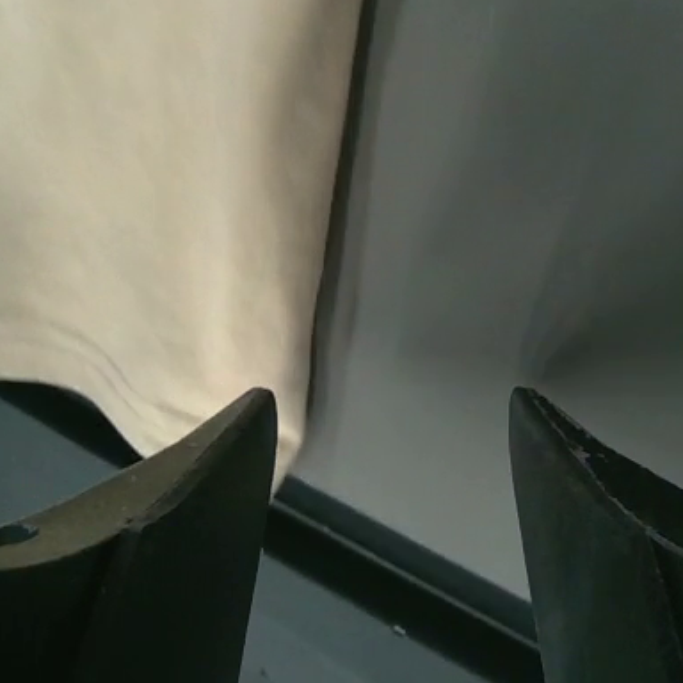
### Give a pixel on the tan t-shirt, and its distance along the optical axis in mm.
107,104, 171 mm

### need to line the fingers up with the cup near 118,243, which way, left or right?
I can't see the cup here.

